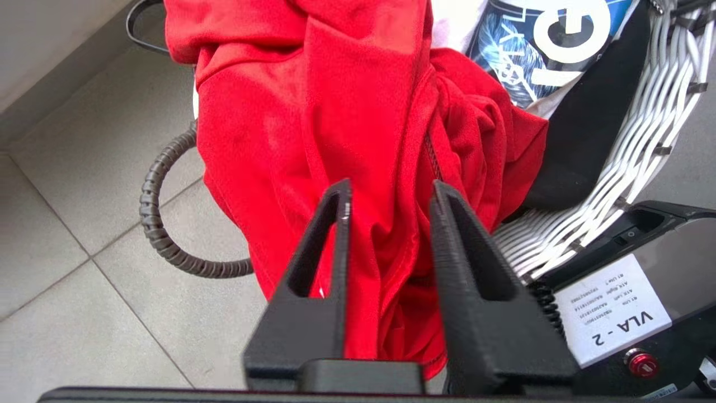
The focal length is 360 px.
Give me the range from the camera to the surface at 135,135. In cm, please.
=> about 64.3 cm
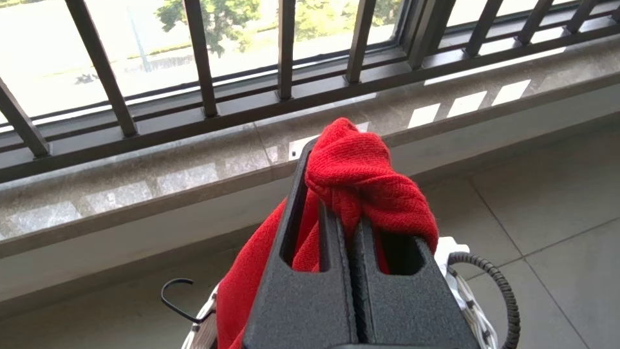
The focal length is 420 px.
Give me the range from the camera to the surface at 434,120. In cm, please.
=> about 78.4 cm
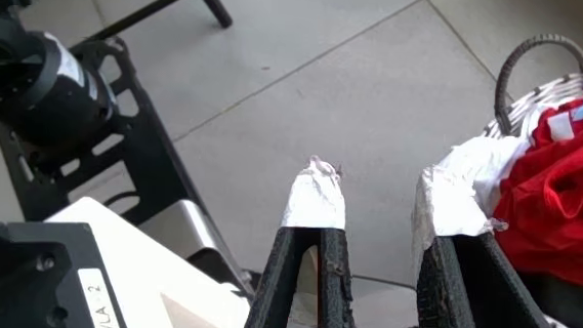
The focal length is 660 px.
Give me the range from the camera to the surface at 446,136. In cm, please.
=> about 118.6 cm
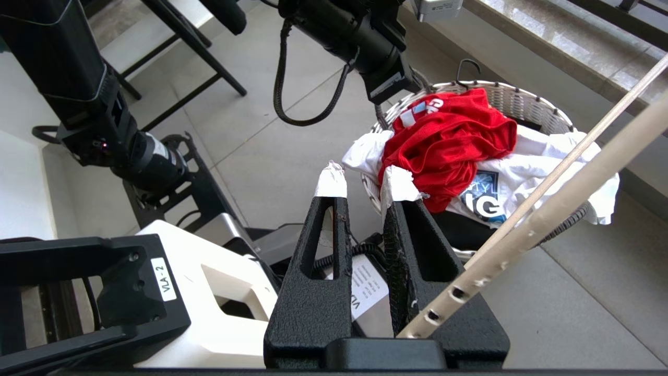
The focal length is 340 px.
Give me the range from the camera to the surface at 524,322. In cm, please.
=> about 76.9 cm
